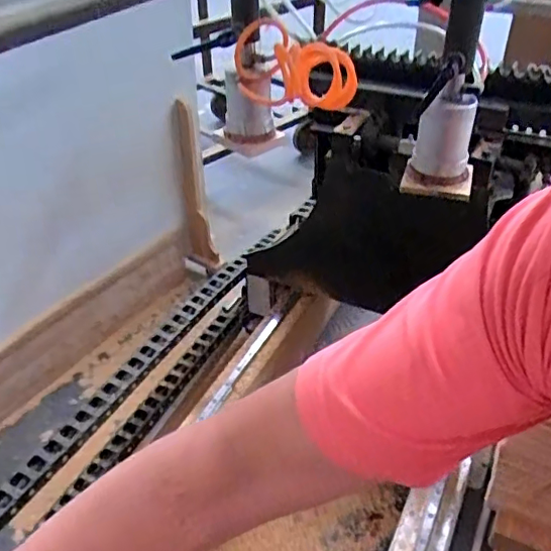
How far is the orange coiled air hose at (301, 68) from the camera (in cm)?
89.0
